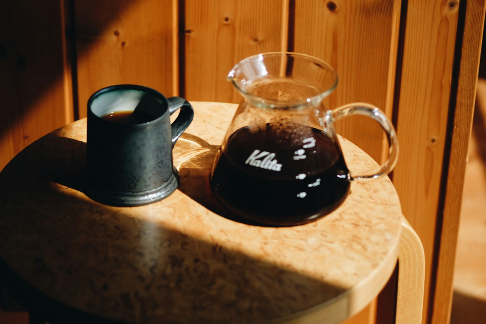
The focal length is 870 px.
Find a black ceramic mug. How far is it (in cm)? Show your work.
Position in the image: (133, 145)
Endpoints: (120, 205), (144, 87)
Apparent size = √((144 − 120)² + (205 − 87)²) = 120 px
Actual size ≈ 10.4 cm
Distance = focal length × actual size / apparent size = 870 × 10.4 / 120 = 75.4 cm
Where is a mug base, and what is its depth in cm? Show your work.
Position in the image: (135, 196)
Endpoints: (90, 198), (179, 184)
Apparent size = √((179 − 90)² + (198 − 184)²) = 90 px
Actual size ≈ 7.7 cm
Distance = focal length × actual size / apparent size = 870 × 7.7 / 90 = 74.4 cm
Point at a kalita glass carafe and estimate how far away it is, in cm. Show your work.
Position in the image: (287, 142)
Endpoints: (277, 225), (299, 53)
Apparent size = √((299 − 277)² + (225 − 53)²) = 173 px
Actual size ≈ 14.5 cm
Distance = focal length × actual size / apparent size = 870 × 14.5 / 173 = 72.9 cm
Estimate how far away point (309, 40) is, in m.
0.972
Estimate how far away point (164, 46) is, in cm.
97.6
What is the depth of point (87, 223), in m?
0.733
